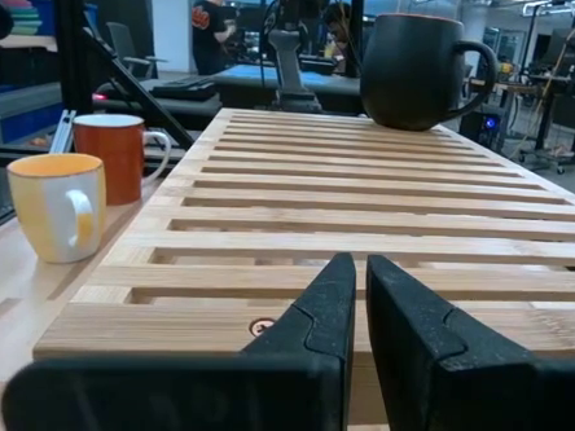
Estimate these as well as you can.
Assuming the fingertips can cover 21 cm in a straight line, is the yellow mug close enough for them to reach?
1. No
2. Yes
1
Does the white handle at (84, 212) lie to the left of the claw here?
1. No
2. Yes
2
